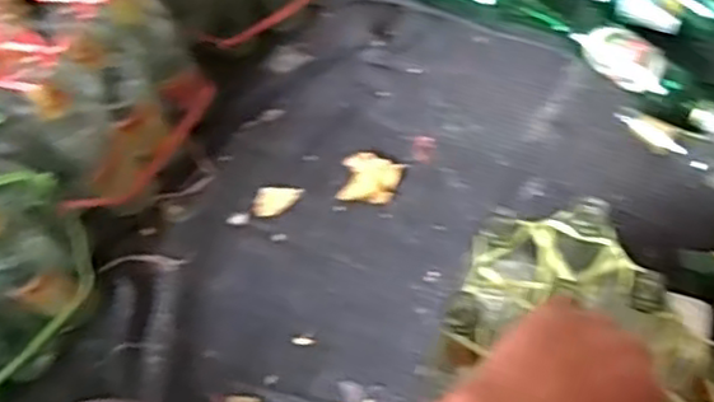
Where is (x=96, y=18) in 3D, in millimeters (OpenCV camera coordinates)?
(-286, -206, 946)

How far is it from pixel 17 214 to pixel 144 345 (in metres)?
0.200

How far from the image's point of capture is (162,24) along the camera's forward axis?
3.343ft

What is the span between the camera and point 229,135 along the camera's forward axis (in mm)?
1117

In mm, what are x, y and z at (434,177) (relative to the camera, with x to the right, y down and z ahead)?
(104, -32, 1049)

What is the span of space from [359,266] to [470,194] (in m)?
0.168

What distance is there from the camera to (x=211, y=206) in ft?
3.499

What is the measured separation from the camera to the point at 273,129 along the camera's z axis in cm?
112.5

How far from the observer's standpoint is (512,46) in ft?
3.610

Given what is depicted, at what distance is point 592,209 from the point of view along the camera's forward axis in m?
0.567

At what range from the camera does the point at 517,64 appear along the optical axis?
3.584 ft

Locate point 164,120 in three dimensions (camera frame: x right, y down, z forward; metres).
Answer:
(-0.237, -0.104, 1.063)

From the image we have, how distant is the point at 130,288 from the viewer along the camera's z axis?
103.1 cm

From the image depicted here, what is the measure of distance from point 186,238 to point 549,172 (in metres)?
0.464

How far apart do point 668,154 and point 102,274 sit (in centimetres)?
70.6

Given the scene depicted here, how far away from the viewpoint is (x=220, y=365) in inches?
37.90
